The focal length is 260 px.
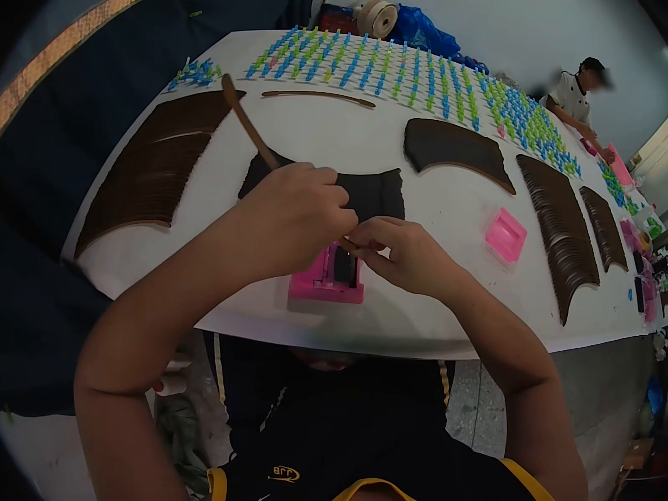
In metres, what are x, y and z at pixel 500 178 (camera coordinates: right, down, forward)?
(0.422, -0.186, 0.532)

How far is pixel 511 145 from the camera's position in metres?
0.604

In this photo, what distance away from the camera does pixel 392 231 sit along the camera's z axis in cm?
28.5

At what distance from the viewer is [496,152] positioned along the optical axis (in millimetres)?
575

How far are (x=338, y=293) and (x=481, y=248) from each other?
0.308 metres

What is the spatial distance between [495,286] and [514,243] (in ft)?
0.406

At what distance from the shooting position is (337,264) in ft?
1.240

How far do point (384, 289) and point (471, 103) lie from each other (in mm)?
720

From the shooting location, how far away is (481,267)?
1.442 ft

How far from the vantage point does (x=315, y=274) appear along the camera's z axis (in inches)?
14.51

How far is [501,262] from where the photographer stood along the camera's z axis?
1.462ft

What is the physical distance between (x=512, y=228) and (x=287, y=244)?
0.517 metres

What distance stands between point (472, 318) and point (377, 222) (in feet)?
0.568

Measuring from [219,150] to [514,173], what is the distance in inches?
29.27

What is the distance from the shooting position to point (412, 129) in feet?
1.849

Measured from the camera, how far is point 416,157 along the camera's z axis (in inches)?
20.40

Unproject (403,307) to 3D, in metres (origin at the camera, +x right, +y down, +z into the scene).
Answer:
(0.113, 0.092, 0.400)

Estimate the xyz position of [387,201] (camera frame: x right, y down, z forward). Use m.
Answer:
(0.100, -0.093, 0.472)
